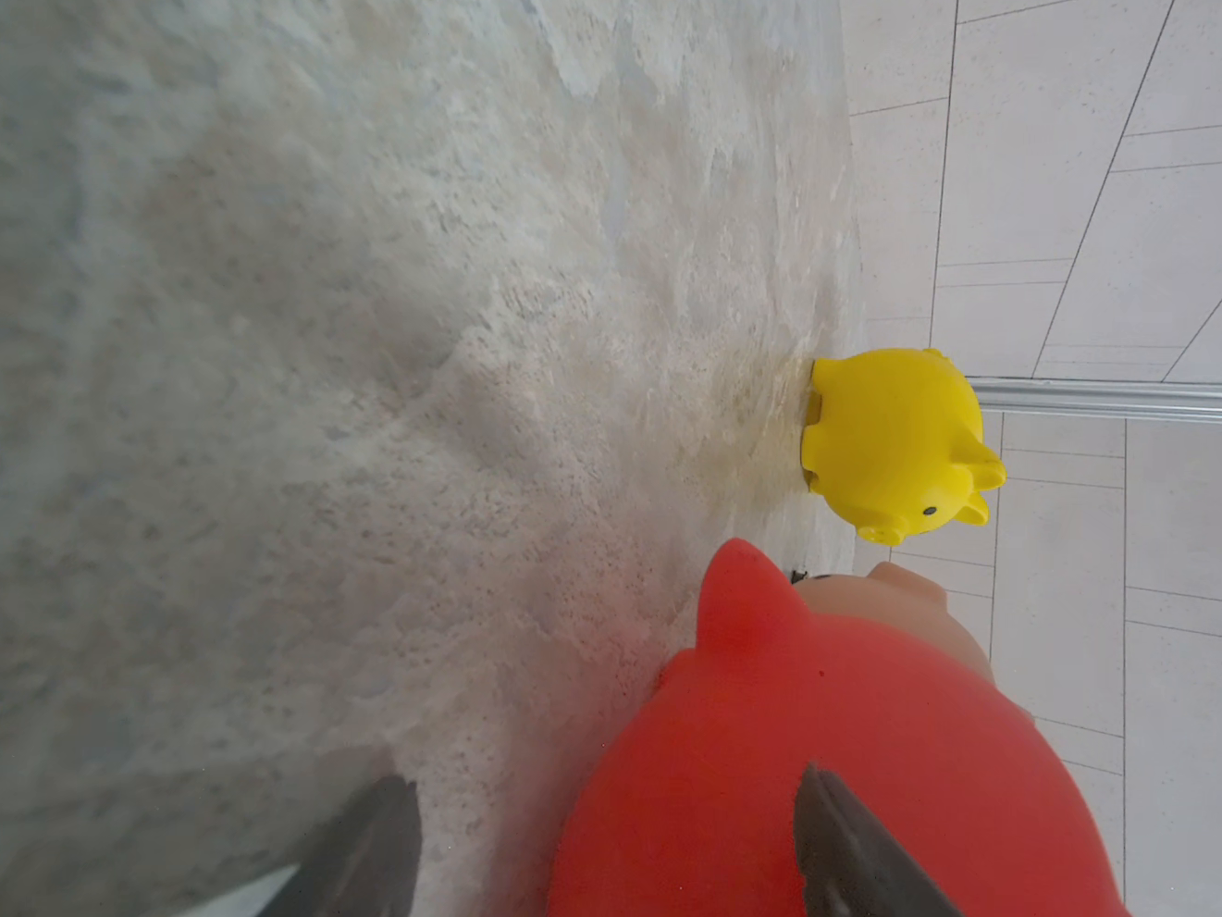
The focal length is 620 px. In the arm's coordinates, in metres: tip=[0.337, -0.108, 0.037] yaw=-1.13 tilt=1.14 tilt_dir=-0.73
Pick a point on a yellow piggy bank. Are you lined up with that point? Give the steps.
Yellow piggy bank: at (901, 465)
Where the gripper would land if lowered vertically: (472, 746)
Error right in the image ≈ 0.314 m
Error up in the image ≈ 0.007 m
Image right, in the arm's axes = (cos(yaw), sin(yaw)) = (cos(-1.13), sin(-1.13)) = (0.427, -0.904)
Image up, in the arm's axes = (-sin(yaw), cos(yaw)) = (0.904, 0.427)
Move = error right * image right + error up * image up = 0.314 * (0.427, -0.904) + 0.007 * (0.904, 0.427) = (0.140, -0.281) m
Target = tip + move = (0.337, -0.108) + (0.140, -0.281) = (0.477, -0.389) m
Length of the move = sqrt(0.140^2 + (-0.281)^2) = 0.314 m
Lined up (within 0.02 m)? 0.314 >= 0.02, so no
